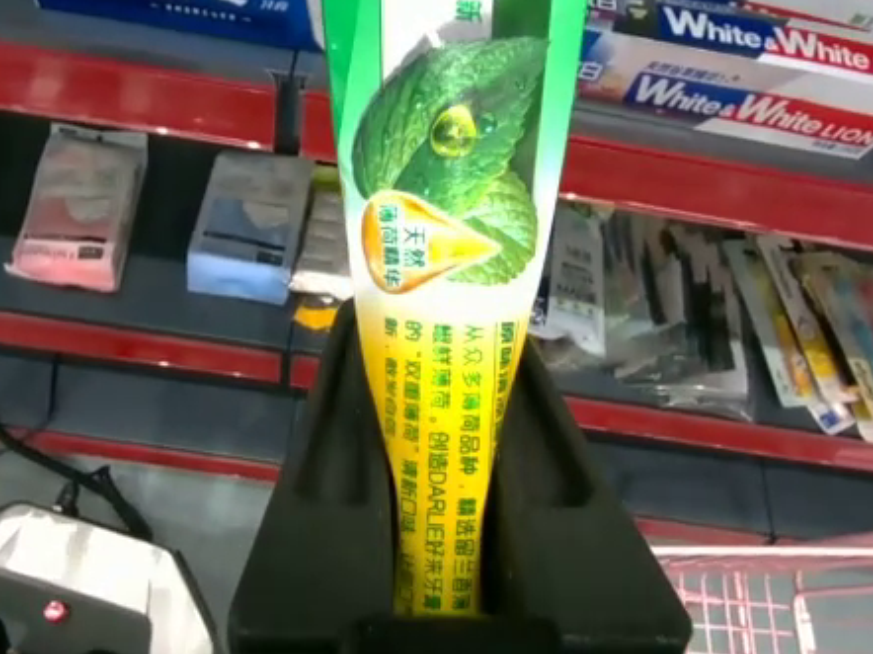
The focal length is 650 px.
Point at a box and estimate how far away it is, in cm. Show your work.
Position in the image: (793, 83)
Opposite edges: (745, 137), (769, 17)
Size in pixels = sqrt((769 - 745)^2 + (137 - 17)^2) = 122 px
Actual size ≈ 6.5 cm
Distance = focal length * actual size / size in pixels = 650 * 6.5 / 122 = 34.6 cm
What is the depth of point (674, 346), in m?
0.755
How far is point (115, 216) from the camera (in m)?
0.769
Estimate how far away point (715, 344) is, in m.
0.769
